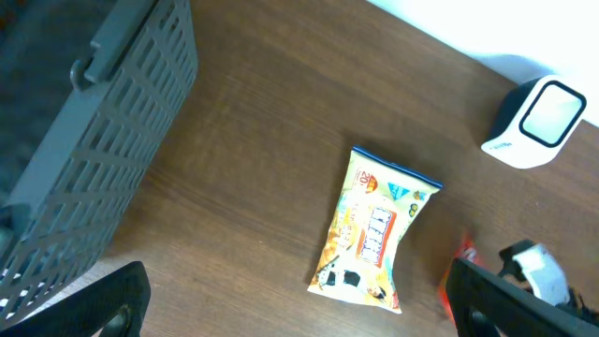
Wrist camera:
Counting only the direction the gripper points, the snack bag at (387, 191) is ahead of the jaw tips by 30.5 cm.
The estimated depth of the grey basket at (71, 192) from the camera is 23.6 cm.
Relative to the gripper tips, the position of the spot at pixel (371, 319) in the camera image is lower.
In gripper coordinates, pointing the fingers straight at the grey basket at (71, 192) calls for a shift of 17.9 cm to the left and 4.8 cm down.
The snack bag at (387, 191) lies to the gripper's right.
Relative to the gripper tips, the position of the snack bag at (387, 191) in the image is higher.
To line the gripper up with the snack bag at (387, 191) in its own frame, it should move 12.4 cm to the right and 14.7 cm down.
